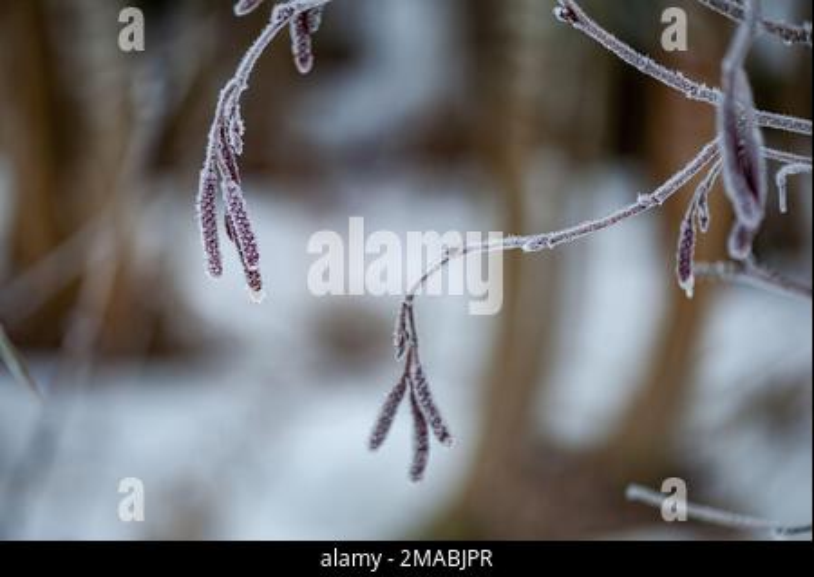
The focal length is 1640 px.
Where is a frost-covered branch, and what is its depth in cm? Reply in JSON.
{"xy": [511, 243], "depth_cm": 45.9}
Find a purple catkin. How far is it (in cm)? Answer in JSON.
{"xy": [208, 221], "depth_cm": 46.7}
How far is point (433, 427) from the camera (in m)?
0.480
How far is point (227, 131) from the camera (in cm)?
46.2
